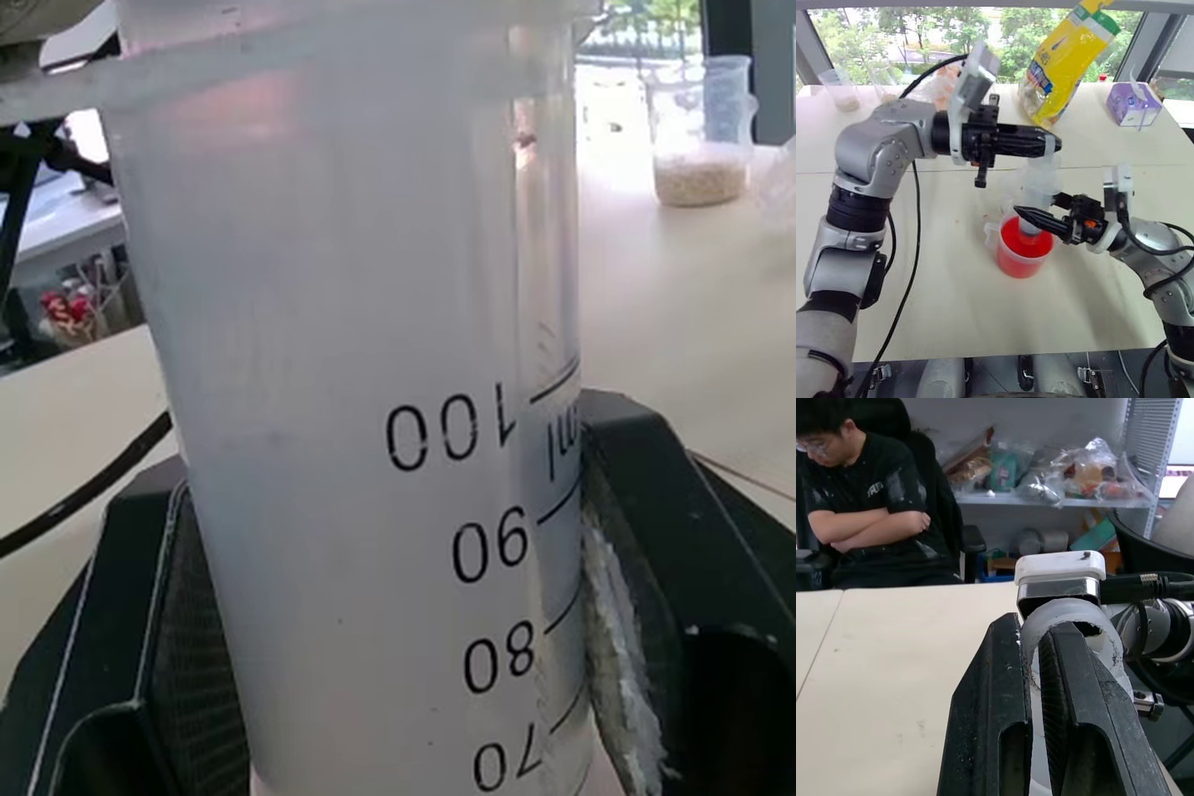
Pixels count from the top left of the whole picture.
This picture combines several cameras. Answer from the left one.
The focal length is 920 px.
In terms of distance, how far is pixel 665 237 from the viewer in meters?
0.621

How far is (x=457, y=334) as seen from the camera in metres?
0.068

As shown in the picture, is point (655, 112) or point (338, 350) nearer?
point (338, 350)

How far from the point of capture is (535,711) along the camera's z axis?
8.1 centimetres

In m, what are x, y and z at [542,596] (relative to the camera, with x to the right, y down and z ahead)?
(0.012, 0.017, 0.078)

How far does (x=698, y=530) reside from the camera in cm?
7.0

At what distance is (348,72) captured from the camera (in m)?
0.062

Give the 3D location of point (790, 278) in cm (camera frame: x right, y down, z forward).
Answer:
(21.1, -6.4, 51.8)

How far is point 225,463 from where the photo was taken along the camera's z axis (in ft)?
0.236

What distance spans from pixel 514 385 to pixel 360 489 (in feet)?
0.047

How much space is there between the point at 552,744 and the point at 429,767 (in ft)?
0.040

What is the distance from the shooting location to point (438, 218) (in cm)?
6.6

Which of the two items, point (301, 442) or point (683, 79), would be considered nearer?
point (301, 442)

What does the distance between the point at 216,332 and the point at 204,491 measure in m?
0.014

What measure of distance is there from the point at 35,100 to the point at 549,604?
0.057 m

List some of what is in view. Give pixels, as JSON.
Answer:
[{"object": "clear barrel", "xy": [361, 435]}]

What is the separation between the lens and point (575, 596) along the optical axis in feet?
0.269
